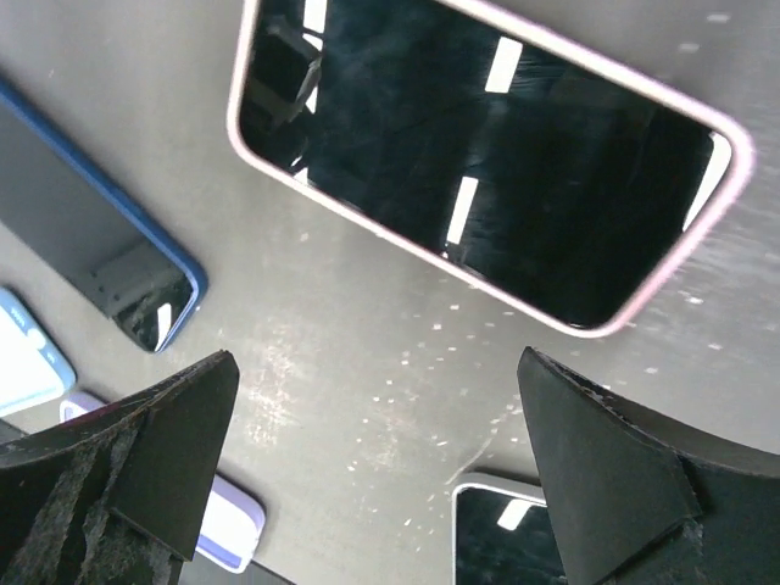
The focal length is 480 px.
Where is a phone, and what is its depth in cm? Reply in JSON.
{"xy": [527, 163], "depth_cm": 14.0}
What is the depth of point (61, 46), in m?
0.195
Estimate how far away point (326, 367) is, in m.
0.221
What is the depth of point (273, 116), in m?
0.163
